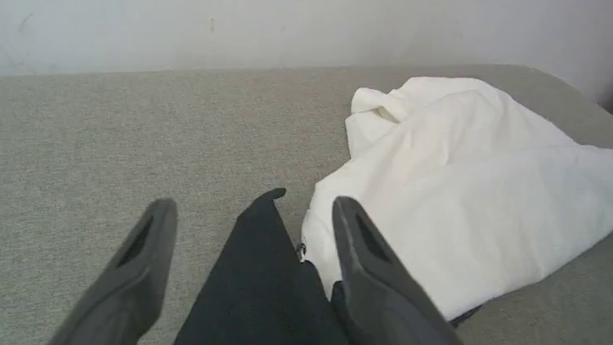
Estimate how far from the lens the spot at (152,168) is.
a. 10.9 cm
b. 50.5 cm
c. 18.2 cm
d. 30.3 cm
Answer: d
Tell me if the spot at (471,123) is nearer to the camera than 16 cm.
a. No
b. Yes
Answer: a
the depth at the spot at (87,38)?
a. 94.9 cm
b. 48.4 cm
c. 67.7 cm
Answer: b
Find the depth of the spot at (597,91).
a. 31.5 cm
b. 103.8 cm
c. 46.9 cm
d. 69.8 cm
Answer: b
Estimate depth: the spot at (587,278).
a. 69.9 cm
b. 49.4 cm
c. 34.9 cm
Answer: c
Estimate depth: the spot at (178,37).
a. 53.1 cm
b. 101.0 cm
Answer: a
